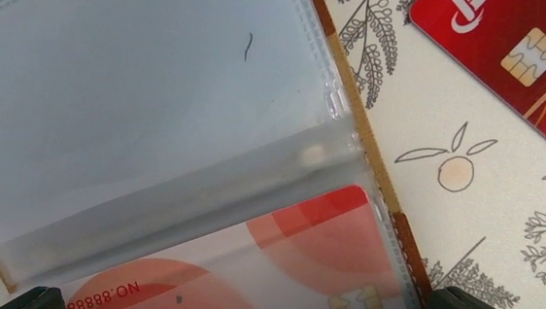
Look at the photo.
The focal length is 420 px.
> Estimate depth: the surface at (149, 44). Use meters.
I'd estimate 0.095 meters.
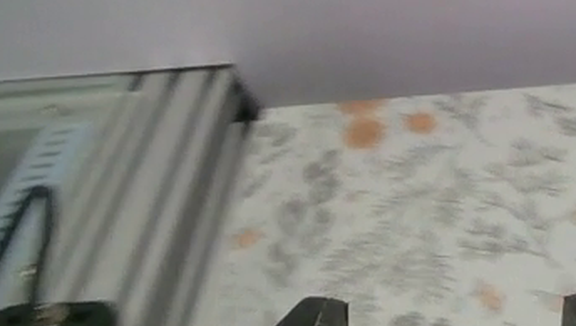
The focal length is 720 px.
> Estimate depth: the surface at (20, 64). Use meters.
I'd estimate 0.615 meters.
